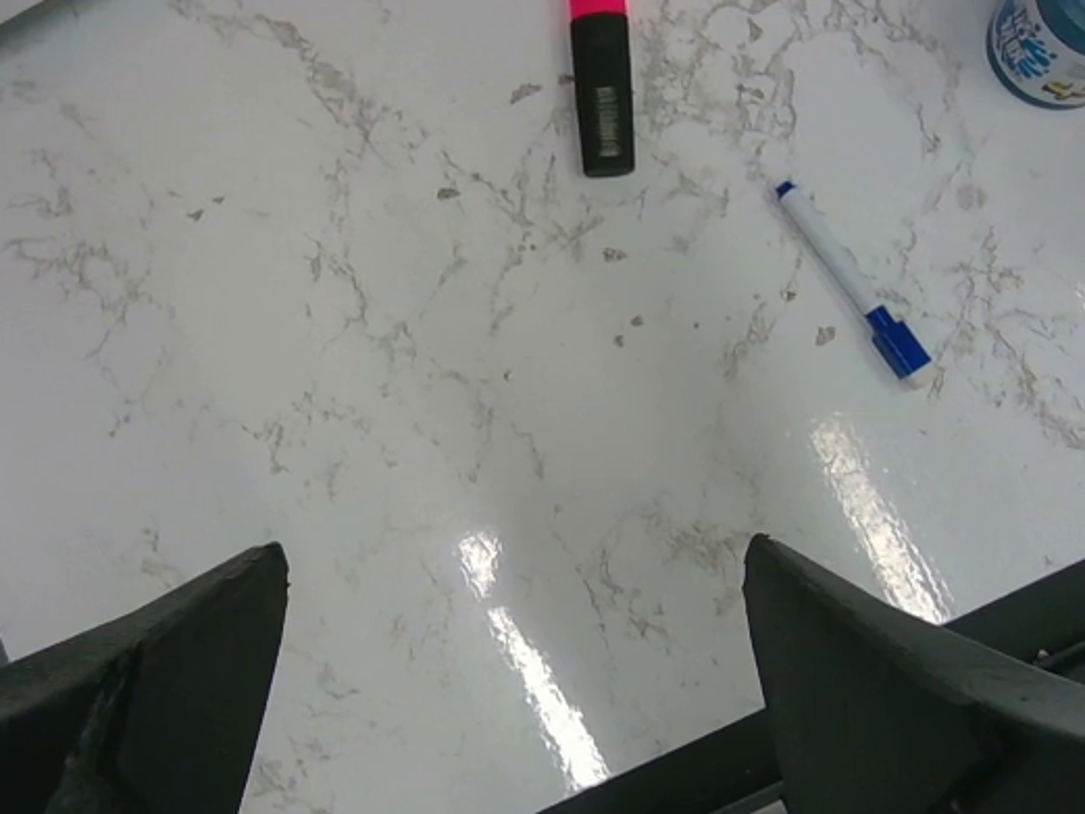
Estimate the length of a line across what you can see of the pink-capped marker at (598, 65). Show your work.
True size ≈ 2.5 cm
Opposite edges: (575, 67), (629, 64)
Apparent size = √((629 − 575)² + (67 − 64)²) = 54 px
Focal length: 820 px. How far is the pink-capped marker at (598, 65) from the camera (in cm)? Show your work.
Distance from the camera = focal length × true size / apparent size = 820 × 2.5 / 54 = 38.0 cm
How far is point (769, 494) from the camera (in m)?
0.372
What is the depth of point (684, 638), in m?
0.370
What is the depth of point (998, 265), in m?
0.371
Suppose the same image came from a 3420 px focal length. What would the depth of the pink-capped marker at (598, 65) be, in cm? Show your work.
Distance from the camera = focal length × true size / apparent size = 3420 × 2.5 / 54 = 158.3 cm
